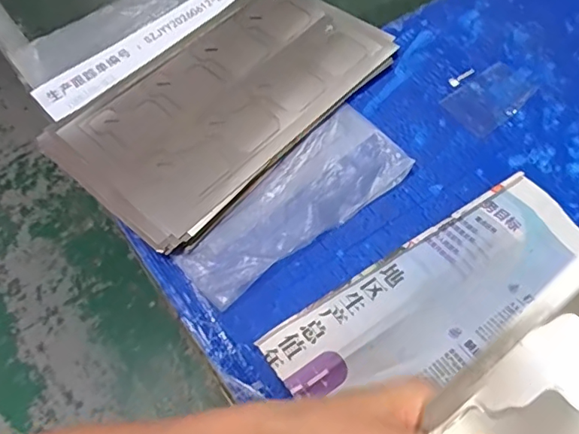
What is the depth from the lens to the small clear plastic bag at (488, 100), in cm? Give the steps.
Edge pixels: (461, 124), (520, 74)
Actual span parallel to the image plane ≈ 7.5 cm
Span in the image = sqrt((520 - 461)^2 + (124 - 74)^2) = 77 px
Focal length ≈ 520 px
Distance from the camera = focal length * actual span / span in the image = 520 * 7.5 / 77 = 50.6 cm
